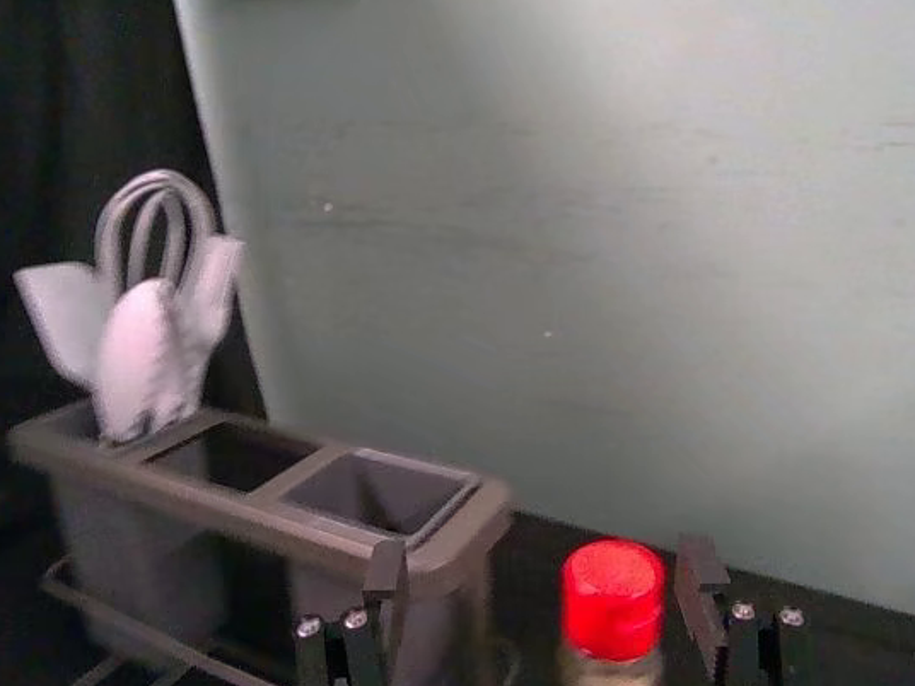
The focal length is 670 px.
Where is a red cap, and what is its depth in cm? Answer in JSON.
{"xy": [611, 579], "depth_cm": 20.9}
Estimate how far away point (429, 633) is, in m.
0.238
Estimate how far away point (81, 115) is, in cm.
84.1
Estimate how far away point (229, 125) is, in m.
0.956
